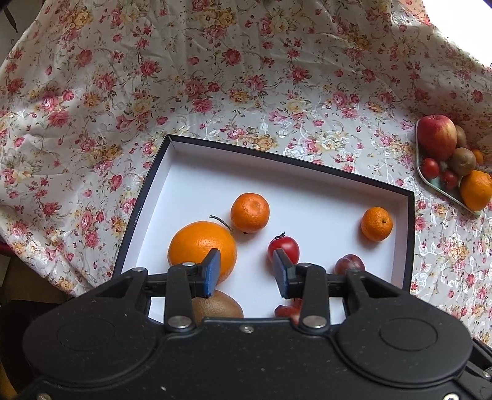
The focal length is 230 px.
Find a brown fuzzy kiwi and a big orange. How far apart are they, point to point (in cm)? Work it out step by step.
Brown fuzzy kiwi: pixel (221, 304), depth ≈ 19.8 cm
Big orange: pixel (192, 242), depth ≈ 19.7 cm
Offset in the image plane ≈ 6.5 cm
Depth offset = 19.8 - 19.7 = 0.1 cm
Straight-line distance = √(offset in the image plane² + depth offset²) = √(6.5² + 0.1²) = 6.5 cm
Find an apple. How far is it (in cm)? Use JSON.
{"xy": [436, 131], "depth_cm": 24.6}
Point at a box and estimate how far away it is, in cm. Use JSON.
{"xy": [195, 178], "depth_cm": 28.4}
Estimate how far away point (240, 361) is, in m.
0.046
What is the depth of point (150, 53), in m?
0.237
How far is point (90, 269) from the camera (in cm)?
25.2
